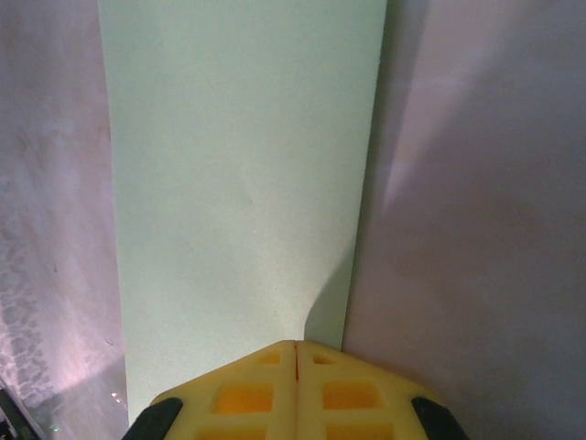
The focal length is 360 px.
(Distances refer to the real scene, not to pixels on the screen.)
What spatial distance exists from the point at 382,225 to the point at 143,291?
0.103 meters

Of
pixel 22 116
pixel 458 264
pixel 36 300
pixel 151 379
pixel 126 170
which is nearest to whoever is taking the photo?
pixel 458 264

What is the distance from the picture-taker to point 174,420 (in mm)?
58

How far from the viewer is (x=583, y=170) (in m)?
0.051

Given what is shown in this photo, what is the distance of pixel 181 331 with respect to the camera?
0.126 m

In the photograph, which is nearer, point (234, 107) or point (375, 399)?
point (375, 399)

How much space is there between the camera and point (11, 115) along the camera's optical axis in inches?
7.23

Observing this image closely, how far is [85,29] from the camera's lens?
12.2cm

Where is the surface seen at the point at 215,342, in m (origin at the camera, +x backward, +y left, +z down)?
(-0.116, 0.025, 0.038)

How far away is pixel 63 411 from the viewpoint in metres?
0.256

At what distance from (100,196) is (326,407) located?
0.121 m

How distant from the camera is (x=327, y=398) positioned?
0.071 meters

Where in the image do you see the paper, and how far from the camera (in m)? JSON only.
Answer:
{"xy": [239, 183], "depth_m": 0.094}

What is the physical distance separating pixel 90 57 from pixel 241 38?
7.4 cm

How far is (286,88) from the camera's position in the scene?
3.07 inches

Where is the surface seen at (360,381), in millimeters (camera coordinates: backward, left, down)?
(-71, -13, 31)

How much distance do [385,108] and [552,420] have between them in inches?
2.41

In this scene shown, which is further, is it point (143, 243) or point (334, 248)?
point (143, 243)
